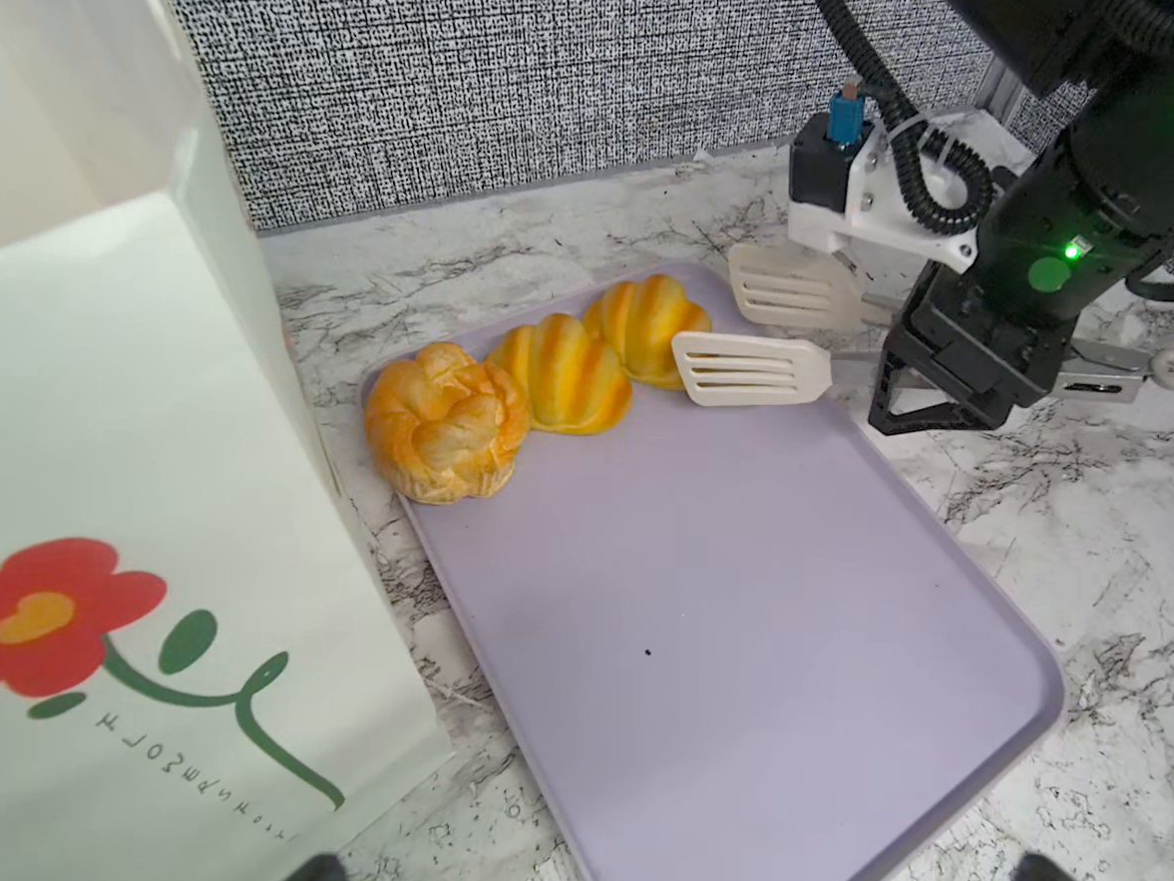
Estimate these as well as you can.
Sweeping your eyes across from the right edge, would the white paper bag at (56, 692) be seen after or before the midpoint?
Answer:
after
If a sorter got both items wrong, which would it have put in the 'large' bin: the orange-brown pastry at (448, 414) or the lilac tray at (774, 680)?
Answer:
the orange-brown pastry
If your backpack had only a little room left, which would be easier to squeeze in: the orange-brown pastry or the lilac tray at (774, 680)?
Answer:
the orange-brown pastry
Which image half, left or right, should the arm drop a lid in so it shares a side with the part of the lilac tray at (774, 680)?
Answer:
right
